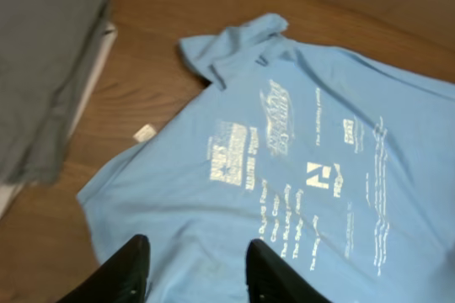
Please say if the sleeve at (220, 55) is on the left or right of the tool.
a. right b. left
a

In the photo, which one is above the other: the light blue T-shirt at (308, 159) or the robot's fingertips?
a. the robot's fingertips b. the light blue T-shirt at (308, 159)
b

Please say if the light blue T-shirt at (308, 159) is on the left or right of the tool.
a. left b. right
b

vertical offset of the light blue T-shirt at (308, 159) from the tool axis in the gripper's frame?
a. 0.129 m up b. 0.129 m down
b

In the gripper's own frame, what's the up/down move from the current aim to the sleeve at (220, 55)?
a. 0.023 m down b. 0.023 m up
b

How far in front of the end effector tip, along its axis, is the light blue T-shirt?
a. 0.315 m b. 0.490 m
a

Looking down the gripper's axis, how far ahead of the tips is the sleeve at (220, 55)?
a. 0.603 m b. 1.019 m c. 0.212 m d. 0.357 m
d

